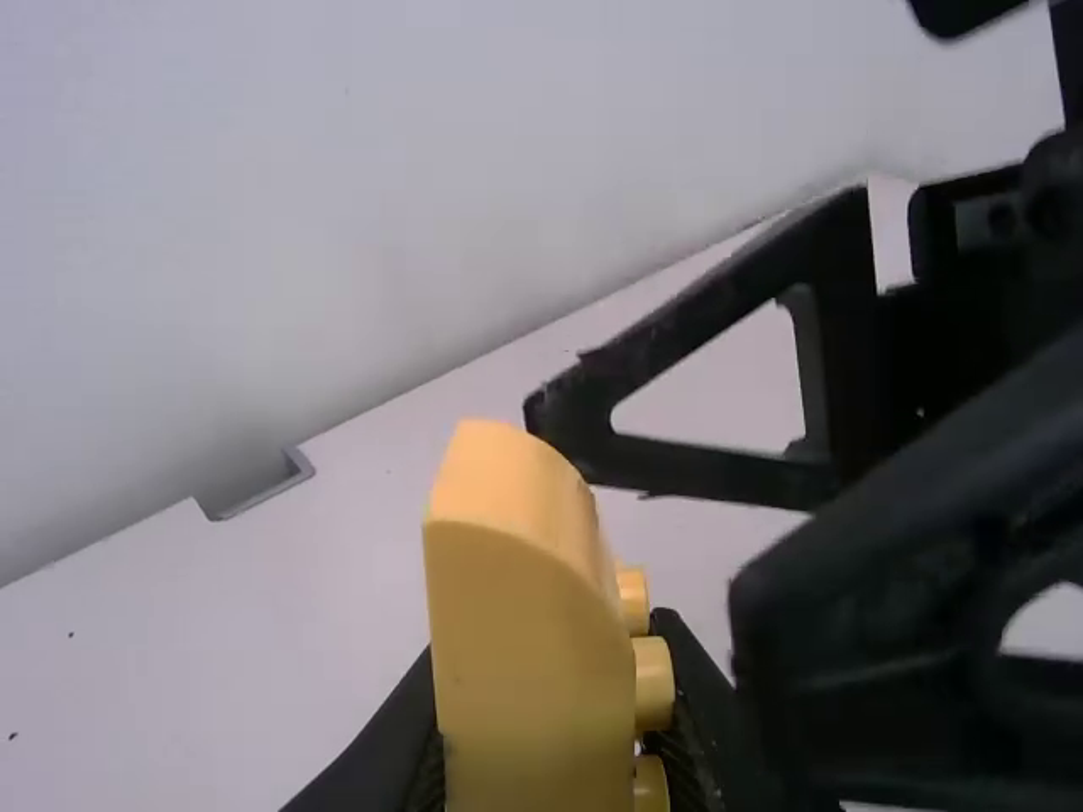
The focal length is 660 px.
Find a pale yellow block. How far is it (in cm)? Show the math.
Position in the image: (532, 643)
Edges: (429, 625), (620, 611)
Size in the image = √((620 − 429)² + (625 − 611)²) = 192 px
Real size ≈ 1.8 cm
Distance = focal length × real size / size in the image = 660 × 1.8 / 192 = 6.2 cm
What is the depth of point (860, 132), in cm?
79.2
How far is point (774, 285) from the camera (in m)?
0.117
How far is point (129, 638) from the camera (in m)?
0.322
